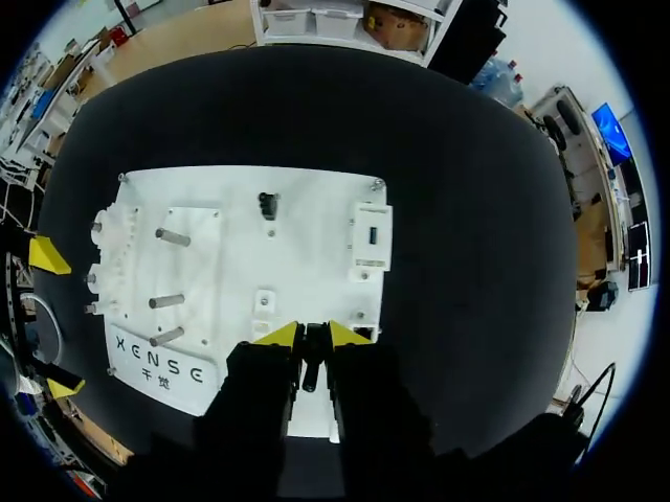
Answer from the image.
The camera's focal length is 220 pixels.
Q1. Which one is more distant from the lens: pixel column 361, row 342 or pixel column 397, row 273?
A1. pixel column 397, row 273

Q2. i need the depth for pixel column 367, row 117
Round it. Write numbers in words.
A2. eight inches

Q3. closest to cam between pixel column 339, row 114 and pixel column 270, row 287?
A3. pixel column 270, row 287

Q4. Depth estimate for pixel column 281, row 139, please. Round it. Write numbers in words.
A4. seven inches

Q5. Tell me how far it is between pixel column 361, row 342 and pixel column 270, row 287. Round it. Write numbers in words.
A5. four inches

